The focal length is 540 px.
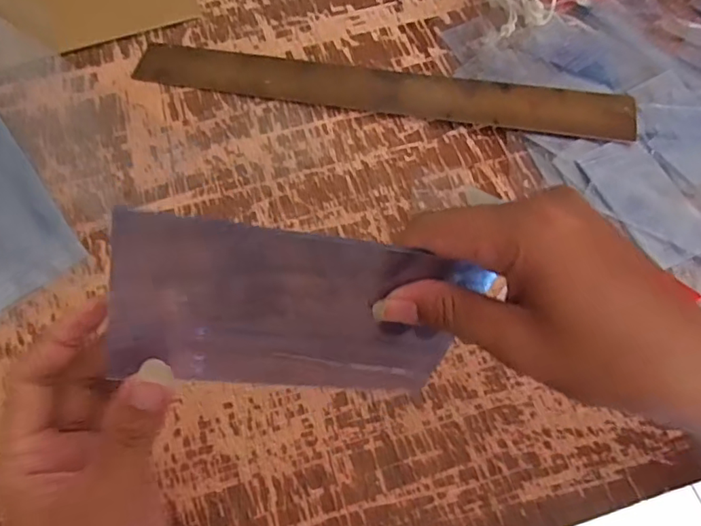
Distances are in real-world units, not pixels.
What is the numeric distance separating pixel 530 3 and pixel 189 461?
1.593 ft

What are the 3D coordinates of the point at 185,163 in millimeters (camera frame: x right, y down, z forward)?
(-138, -83, 448)

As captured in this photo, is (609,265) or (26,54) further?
(26,54)

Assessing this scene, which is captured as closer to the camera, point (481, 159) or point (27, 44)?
point (481, 159)

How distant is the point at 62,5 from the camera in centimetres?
56.4

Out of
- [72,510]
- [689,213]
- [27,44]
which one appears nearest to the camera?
[72,510]

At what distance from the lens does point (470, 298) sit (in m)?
0.235

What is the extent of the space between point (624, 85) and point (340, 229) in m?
0.275

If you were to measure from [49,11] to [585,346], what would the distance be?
613mm

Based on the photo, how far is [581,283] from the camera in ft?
0.662

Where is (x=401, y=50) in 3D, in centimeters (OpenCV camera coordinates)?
(4.8, -19.9, 50.3)

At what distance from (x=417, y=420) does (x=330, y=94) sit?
0.954 feet

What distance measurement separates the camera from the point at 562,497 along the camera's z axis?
0.329m

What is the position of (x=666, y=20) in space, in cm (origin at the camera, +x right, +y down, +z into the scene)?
(29.2, -22.4, 49.6)

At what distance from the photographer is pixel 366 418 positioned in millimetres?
352

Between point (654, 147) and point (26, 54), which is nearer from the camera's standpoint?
point (654, 147)

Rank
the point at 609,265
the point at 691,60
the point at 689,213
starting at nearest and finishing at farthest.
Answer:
the point at 609,265 → the point at 689,213 → the point at 691,60

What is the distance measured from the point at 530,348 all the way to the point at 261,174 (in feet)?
0.946

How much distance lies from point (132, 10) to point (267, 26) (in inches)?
6.09

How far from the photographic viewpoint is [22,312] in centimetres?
39.0

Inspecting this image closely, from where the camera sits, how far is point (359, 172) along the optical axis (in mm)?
439

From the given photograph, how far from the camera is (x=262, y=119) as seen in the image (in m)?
0.469

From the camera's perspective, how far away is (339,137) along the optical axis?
45.7 centimetres
